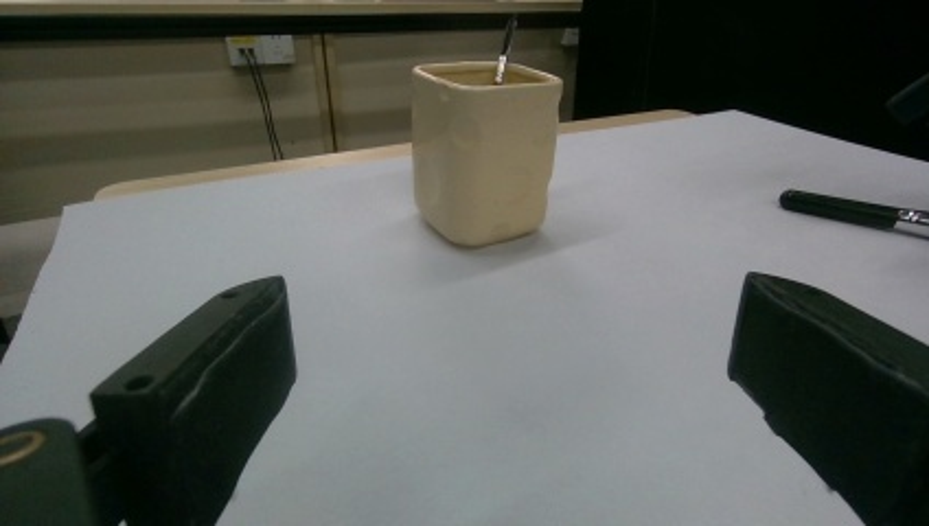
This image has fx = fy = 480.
For a 0.2 m opening, is the cream square cup narrow enough? (Y/N) Answer: Y
distance camera the cream square cup
I need it in m. No need to be exact. Answer: 0.28
Measure longest side of the cream square cup. I need it in m. No need to be exact. Answer: 0.14
